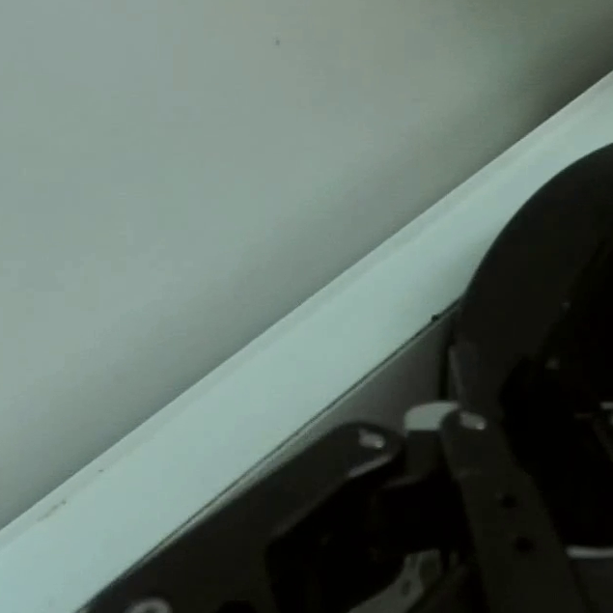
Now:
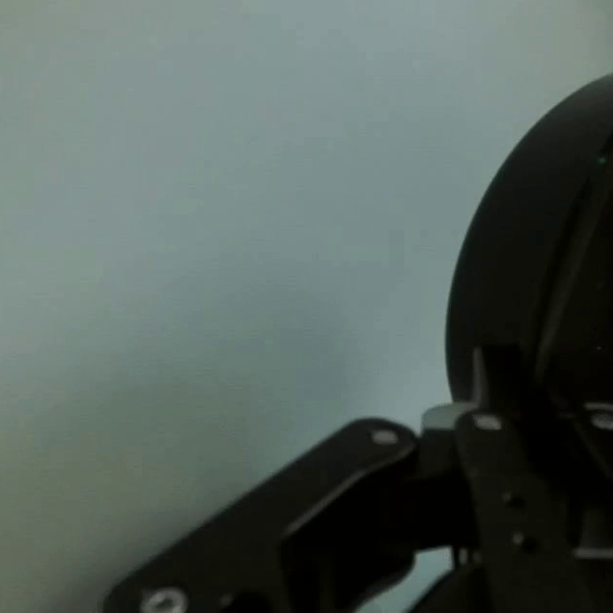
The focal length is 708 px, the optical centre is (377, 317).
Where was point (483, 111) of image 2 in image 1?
out of view
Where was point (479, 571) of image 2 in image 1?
on the gripper
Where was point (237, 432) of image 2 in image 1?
out of view
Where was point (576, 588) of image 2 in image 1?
on the gripper
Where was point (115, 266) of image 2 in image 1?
out of view
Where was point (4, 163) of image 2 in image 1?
out of view
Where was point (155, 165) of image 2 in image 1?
out of view
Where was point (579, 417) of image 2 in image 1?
on the gripper
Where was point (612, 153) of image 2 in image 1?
moved
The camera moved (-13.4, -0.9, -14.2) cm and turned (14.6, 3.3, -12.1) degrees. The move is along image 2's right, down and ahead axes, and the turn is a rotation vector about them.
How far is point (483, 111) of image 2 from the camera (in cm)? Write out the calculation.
Same point in image 1: out of view, so can't triangulate
Estimated depth: about 28.3 cm
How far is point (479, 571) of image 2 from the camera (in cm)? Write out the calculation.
Same point in image 1: it moves with the camera, so can't triangulate
Estimated depth: about 8.7 cm
